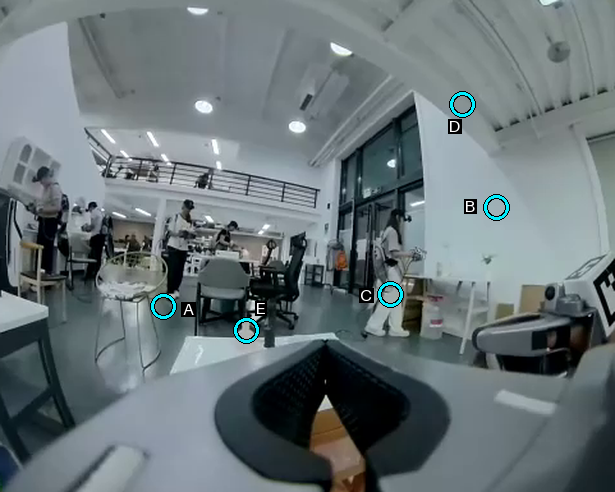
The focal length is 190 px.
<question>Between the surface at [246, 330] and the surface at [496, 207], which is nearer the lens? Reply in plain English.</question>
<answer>The surface at [246, 330] is closer to the camera.</answer>
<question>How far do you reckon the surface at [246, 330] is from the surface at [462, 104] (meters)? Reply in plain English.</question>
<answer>Roughly 2.55 m in a straight line.</answer>
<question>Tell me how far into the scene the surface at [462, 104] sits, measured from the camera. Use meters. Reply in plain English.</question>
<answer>The depth is 1.31 m.</answer>
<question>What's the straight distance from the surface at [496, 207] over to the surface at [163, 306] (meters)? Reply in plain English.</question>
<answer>Best guess: 4.75 m.</answer>
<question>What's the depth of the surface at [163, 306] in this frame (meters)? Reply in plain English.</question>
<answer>Roughly 2.44 m from the viewpoint.</answer>
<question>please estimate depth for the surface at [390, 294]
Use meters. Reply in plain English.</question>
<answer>Around 2.14 m.</answer>
